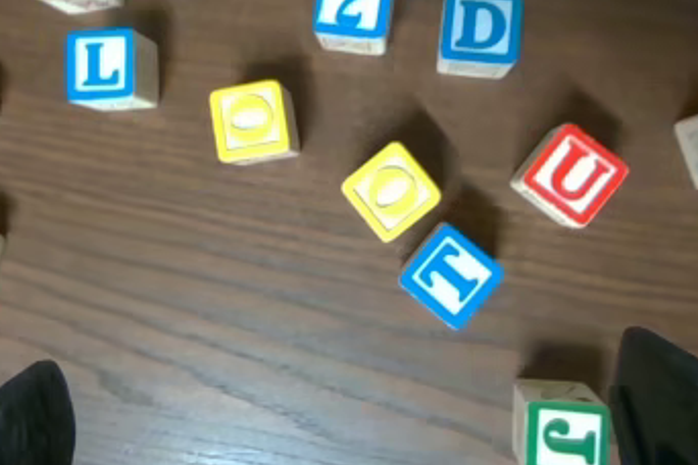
how far is the yellow cube at pixel (390,188) in front of gripper along the direction its pointing
In centimetres, please. Answer in JSON.
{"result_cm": 16.2}
Tell me the sideways offset of the red-faced cube at pixel (570,174) relative to the end effector. In centimetres, please. Answer in JSON. Use signs: + is right.
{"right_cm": 9.4}
how far do I still have to push forward to be even with the red-faced cube at pixel (570,174)
In centimetres, please. Answer in JSON.
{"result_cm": 15.8}
